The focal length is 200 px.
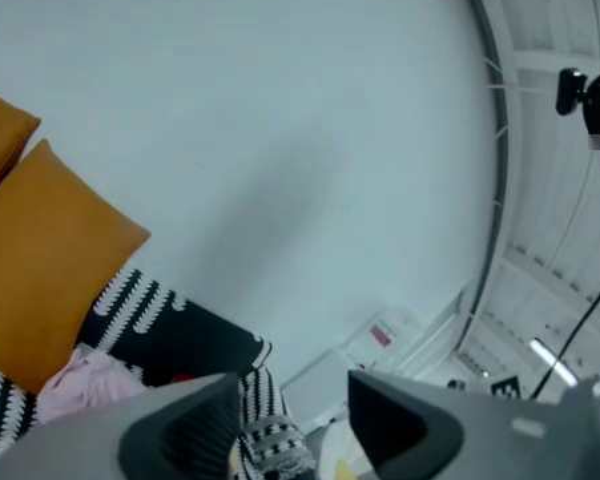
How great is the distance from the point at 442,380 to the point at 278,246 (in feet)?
23.508

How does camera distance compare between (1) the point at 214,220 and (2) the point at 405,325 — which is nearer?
(1) the point at 214,220

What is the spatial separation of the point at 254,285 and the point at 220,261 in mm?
206

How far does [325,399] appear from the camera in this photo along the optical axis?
1.107 meters

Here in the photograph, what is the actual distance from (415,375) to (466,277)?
3.595 m

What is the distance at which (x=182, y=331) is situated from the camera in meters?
0.720

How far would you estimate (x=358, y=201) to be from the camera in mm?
972

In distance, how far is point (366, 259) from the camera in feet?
3.749

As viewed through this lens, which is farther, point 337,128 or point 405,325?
point 405,325

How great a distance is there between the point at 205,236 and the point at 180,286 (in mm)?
243

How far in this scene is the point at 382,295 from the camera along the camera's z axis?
1.355 metres

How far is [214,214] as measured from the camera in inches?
27.58

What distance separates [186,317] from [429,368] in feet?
20.557

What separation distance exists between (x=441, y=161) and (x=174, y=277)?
1566mm

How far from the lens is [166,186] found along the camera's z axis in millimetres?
589

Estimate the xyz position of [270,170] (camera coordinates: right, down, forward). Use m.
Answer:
(-0.105, -0.257, 0.738)

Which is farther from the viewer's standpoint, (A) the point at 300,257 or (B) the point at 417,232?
(B) the point at 417,232

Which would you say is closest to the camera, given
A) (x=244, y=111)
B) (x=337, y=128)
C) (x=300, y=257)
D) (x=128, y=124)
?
(x=128, y=124)

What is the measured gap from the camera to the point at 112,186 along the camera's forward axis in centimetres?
49.5

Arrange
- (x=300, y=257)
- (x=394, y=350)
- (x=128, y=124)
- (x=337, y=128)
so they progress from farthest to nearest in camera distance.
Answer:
(x=394, y=350) → (x=300, y=257) → (x=337, y=128) → (x=128, y=124)

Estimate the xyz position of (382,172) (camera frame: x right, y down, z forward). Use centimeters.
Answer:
(40.4, -34.1, 96.8)

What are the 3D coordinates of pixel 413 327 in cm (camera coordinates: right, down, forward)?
(83.8, 60.8, 127.8)

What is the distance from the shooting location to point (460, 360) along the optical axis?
4.681 meters
